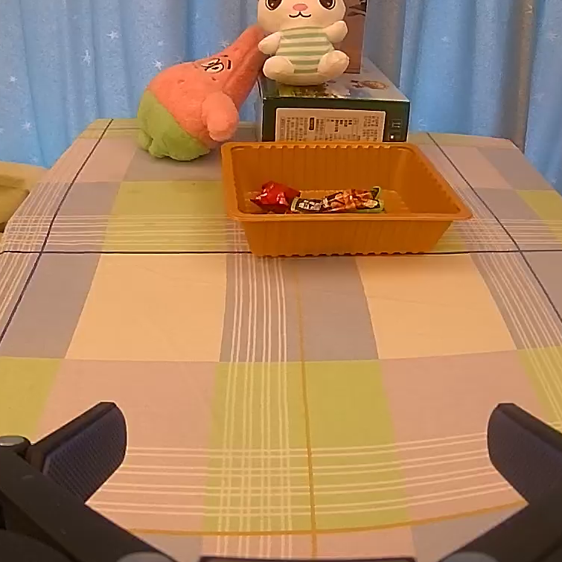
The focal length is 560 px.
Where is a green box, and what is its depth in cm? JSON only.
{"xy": [361, 106], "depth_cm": 72.9}
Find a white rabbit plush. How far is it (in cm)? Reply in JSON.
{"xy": [299, 12], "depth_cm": 69.1}
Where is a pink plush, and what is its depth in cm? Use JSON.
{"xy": [187, 116], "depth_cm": 75.9}
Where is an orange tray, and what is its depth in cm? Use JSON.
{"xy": [320, 163], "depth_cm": 74.3}
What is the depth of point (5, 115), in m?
1.250
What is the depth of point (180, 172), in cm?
77.8
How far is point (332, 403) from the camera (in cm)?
46.0
